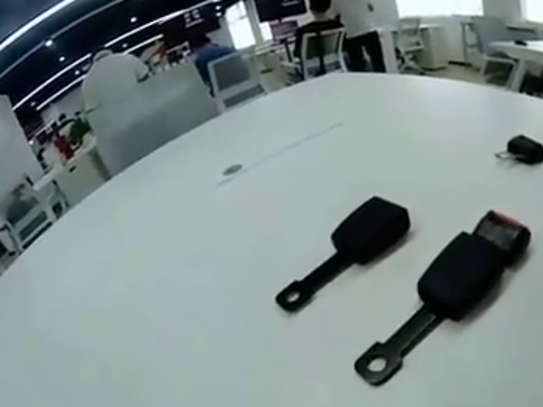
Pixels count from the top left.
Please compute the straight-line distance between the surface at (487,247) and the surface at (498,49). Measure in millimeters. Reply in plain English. The actual distance between the surface at (487,247) and the surface at (498,49) is close to 2357 mm.
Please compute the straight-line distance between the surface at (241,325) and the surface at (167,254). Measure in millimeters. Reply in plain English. The actual distance between the surface at (241,325) and the surface at (167,254) is close to 205 mm.
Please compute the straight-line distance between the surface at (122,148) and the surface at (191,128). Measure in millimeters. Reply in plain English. The actual distance between the surface at (122,148) and the surface at (191,128) is close to 268 mm.
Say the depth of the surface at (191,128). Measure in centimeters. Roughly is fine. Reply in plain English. Measured from the camera, the surface at (191,128) is 123 cm away.
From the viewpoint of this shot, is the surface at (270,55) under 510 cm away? yes
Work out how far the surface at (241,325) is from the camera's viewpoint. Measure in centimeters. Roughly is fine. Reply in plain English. In camera coordinates, the surface at (241,325) has a depth of 30 cm.
